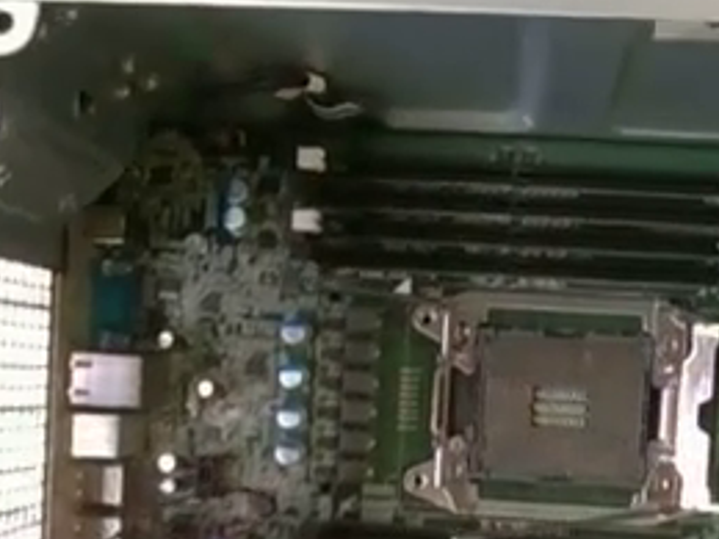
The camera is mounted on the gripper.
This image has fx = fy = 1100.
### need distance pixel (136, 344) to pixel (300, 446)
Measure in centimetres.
Going straight from pixel (136, 344) to pixel (300, 446) covers 6.6 centimetres.

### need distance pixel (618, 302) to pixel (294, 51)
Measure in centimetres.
Going straight from pixel (618, 302) to pixel (294, 51) covers 13.7 centimetres.

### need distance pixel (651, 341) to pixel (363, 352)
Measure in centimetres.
Going straight from pixel (651, 341) to pixel (363, 352) covers 9.7 centimetres.

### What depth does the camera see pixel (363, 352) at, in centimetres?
The depth of pixel (363, 352) is 37.3 centimetres.

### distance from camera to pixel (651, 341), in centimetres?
Pixel (651, 341) lies at roughly 36.3 centimetres from the camera.

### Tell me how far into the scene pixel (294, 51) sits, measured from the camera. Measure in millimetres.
Looking through the camera, pixel (294, 51) is about 319 millimetres away.

